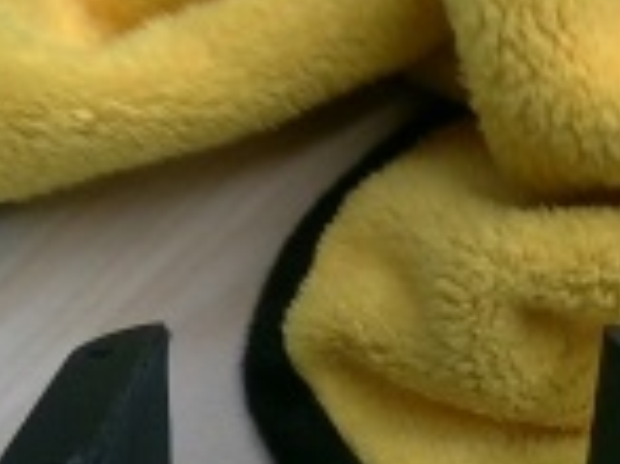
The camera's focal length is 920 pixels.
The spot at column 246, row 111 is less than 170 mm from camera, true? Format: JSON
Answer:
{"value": true}
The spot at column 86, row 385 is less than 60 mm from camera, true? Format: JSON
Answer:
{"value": false}
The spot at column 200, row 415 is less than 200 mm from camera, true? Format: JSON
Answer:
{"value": true}
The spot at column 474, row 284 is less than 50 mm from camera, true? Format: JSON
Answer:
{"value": false}
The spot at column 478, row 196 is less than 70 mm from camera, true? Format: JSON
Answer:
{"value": false}
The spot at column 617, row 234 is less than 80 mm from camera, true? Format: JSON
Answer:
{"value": false}
